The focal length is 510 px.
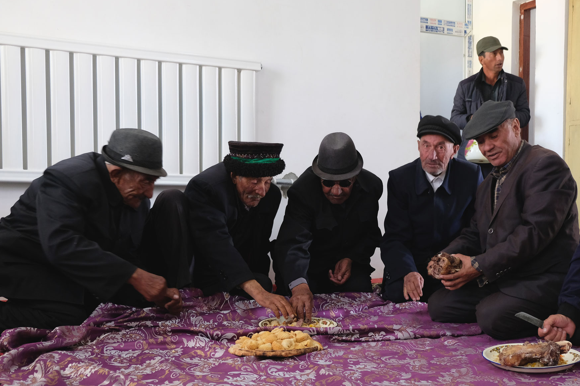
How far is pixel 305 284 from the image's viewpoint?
2731 mm

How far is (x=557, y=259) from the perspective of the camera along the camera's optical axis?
8.17ft

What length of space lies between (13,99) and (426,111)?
16.2ft

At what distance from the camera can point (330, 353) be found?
2.12 meters

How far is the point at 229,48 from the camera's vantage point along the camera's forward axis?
418cm

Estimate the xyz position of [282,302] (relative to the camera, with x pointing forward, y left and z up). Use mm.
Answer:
(2435, 37, -528)

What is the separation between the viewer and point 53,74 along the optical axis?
139 inches

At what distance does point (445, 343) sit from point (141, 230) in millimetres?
1681

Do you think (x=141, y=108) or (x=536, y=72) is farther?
(x=536, y=72)

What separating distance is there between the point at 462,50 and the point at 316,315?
5.39m

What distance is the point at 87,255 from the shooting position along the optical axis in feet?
7.63

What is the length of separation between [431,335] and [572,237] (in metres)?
0.87

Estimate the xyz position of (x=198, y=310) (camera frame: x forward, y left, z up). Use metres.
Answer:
(2.67, 0.48, -0.62)

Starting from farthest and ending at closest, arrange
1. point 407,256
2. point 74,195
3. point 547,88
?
point 547,88
point 407,256
point 74,195

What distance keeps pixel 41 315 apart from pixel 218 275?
0.89 m

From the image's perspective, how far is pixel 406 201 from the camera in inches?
133

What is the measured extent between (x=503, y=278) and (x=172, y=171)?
2.48 metres

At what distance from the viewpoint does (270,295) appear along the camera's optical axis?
2.47 m

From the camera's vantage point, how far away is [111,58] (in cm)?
368

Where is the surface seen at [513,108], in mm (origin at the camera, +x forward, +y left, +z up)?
(2694, -1194, 451)

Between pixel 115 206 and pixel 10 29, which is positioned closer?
pixel 115 206

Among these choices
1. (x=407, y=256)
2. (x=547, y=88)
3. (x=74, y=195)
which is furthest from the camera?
(x=547, y=88)

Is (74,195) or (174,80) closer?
(74,195)
